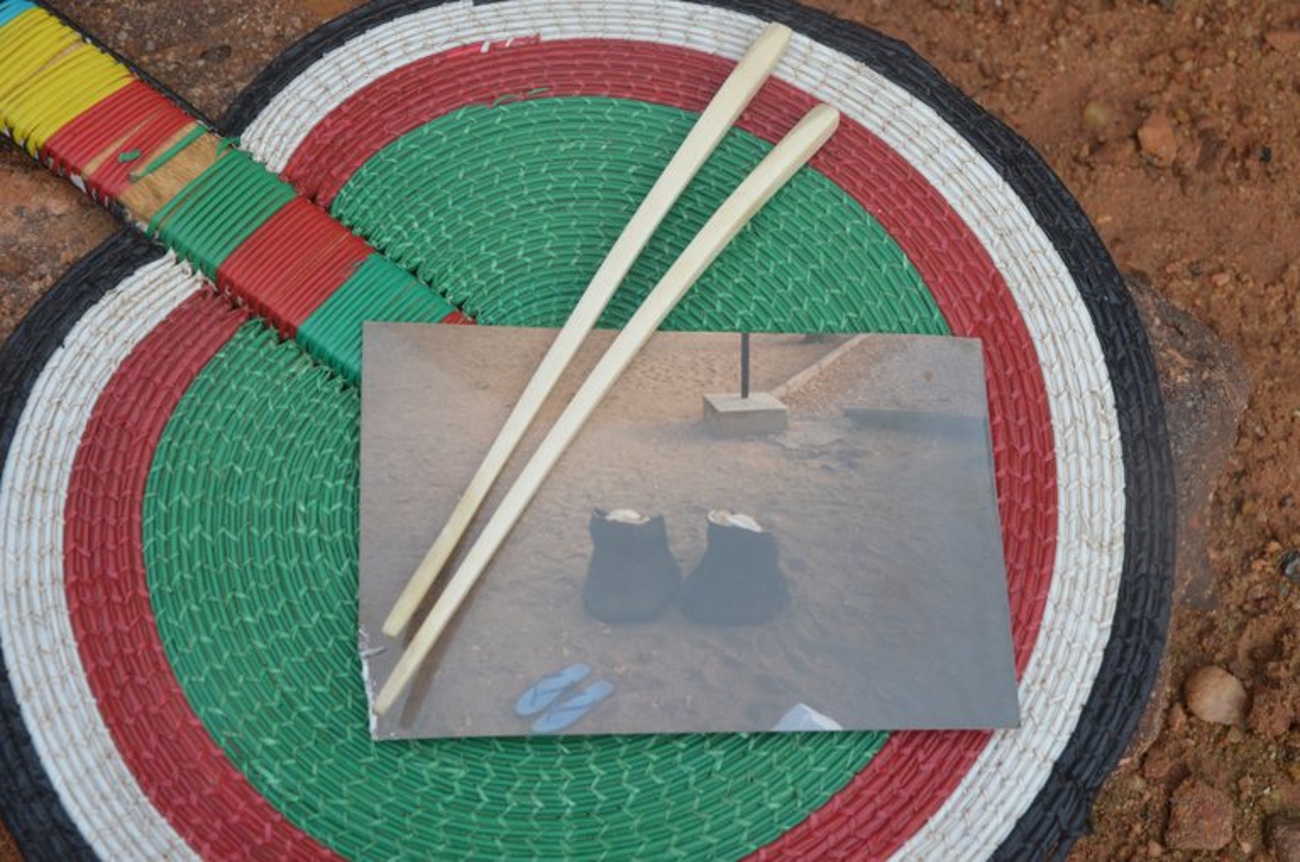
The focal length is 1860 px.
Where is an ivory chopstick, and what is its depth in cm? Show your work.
Pixel: (596, 303)
Edge pixels: (383, 629), (779, 24)
Size in pixels = √((779 − 383)² + (629 − 24)²) = 723 px
Real size ≈ 17.8 cm
Distance from the camera = focal length × real size / size in pixels = 1860 × 17.8 / 723 = 45.8 cm
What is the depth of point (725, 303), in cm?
47.2
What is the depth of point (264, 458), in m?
0.448
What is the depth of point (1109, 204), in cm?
56.9
